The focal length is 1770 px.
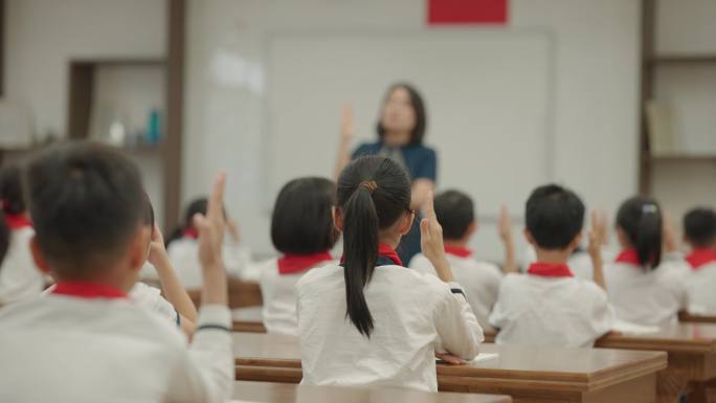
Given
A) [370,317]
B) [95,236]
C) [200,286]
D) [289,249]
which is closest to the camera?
[95,236]

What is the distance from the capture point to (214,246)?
219 cm

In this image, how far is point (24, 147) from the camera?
41.0ft

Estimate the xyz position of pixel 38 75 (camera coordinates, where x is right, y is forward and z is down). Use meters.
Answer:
(-2.31, 12.79, -0.91)

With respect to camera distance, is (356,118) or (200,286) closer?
(200,286)

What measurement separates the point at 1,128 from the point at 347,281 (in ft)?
31.2

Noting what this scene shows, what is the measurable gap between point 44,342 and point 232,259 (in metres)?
7.56

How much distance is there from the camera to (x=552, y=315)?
15.9 ft

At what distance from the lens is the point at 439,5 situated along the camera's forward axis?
1132cm

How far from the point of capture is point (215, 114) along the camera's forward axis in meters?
11.9

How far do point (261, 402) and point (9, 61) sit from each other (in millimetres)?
10545

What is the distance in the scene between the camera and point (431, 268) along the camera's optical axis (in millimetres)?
5510

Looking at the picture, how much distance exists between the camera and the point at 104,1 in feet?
41.3

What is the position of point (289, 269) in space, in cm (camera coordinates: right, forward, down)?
(-20, 521, 20)

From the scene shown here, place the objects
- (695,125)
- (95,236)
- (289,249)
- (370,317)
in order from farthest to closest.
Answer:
1. (695,125)
2. (289,249)
3. (370,317)
4. (95,236)

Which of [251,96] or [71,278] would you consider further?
[251,96]

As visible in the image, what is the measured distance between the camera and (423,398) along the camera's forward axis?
9.08ft

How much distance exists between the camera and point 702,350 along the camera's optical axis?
4.52m

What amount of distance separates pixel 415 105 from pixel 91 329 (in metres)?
5.40

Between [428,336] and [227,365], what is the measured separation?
107 cm

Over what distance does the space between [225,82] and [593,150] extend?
2549 mm

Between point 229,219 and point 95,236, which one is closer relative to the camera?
point 95,236

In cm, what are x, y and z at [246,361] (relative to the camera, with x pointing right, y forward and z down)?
(-23, 368, 33)
